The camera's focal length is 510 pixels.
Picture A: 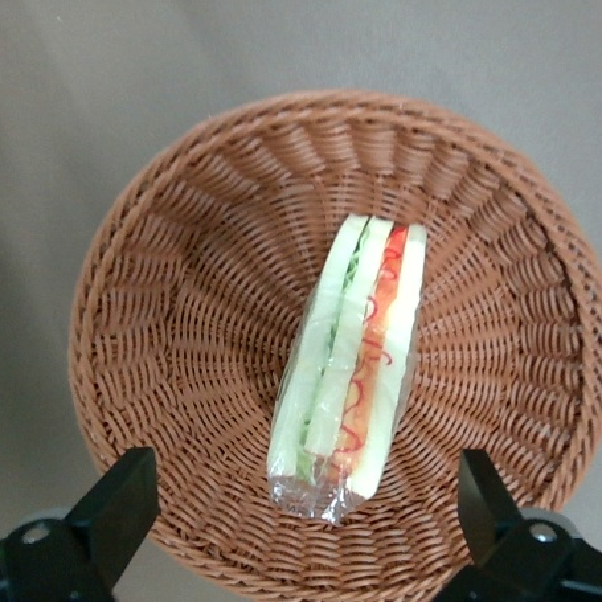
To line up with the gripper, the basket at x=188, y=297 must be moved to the right in this image.
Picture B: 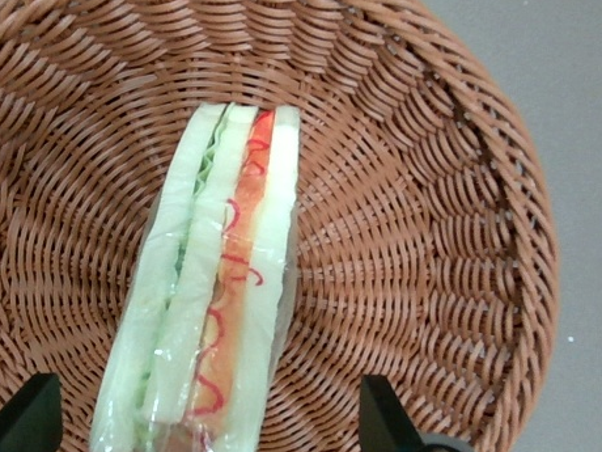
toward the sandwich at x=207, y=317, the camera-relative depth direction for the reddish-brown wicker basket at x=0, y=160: closer
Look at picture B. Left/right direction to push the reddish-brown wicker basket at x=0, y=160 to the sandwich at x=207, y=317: right.
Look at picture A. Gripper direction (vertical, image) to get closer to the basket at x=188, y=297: up.
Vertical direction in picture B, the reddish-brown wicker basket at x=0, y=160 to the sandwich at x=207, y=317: down.
